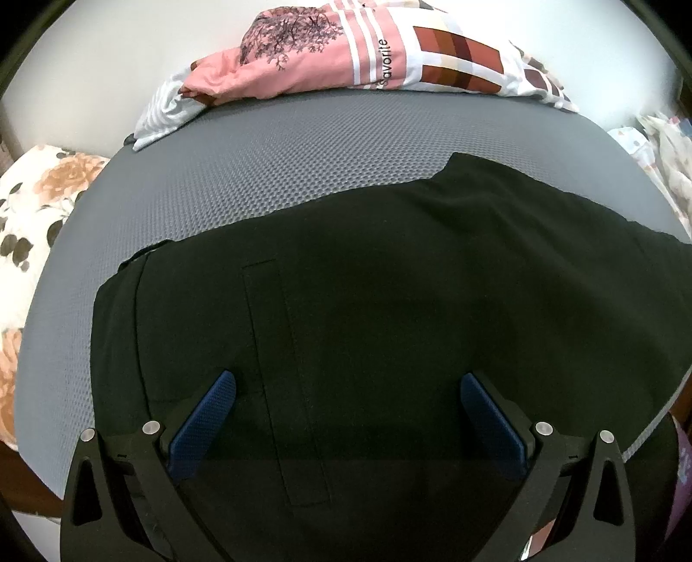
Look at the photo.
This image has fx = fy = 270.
Q1. Checking: how far is the spot at pixel [523, 322] from my camera right now (inches)? Roughly is fine.
A1. 4 inches.

Q2. How far from the camera would you say the spot at pixel [339, 309] is?
(1) 9 inches (2) 17 inches (3) 33 inches (4) 4 inches
A2. 4

Q3. How far away does the spot at pixel [166, 382] sit from the point where this was shot (inches)? Roughly is fine.
A3. 4 inches.

Q4. Give the depth of the spot at pixel [554, 264] relative to the camera.
(1) 7 inches (2) 3 inches (3) 2 inches (4) 5 inches
A4. 4

